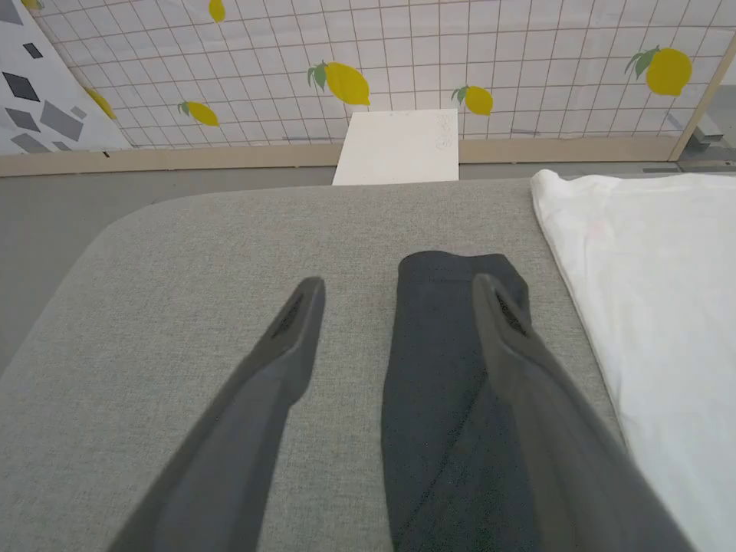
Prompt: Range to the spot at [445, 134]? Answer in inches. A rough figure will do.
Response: That's 27 inches.

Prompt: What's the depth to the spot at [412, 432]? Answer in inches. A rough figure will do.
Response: 8 inches from the camera.

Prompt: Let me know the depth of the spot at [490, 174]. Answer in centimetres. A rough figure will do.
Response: About 79 centimetres from the camera.

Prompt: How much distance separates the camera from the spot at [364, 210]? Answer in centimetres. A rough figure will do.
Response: I'd say 31 centimetres.

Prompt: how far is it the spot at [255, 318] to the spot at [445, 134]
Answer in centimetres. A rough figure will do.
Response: Straight line: 55 centimetres.

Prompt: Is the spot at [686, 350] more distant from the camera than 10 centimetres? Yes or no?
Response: yes

